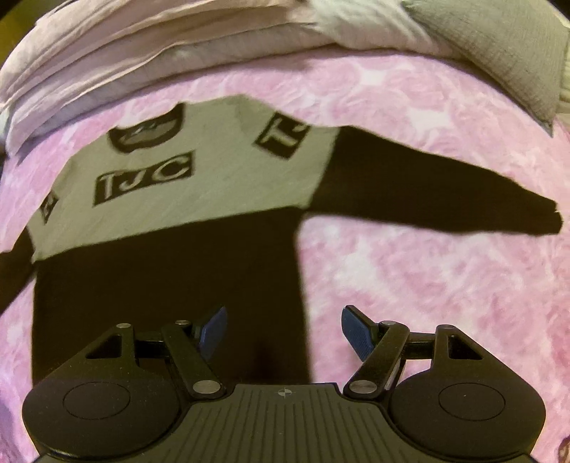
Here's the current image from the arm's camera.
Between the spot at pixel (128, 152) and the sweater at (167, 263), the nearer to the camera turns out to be the sweater at (167, 263).
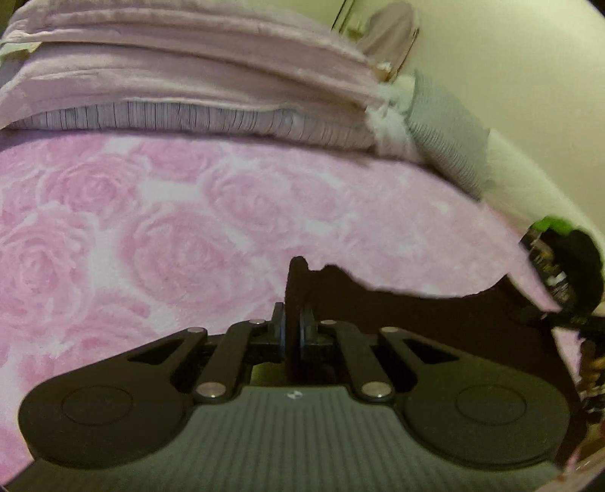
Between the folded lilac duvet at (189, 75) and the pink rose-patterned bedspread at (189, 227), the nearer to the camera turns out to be the pink rose-patterned bedspread.
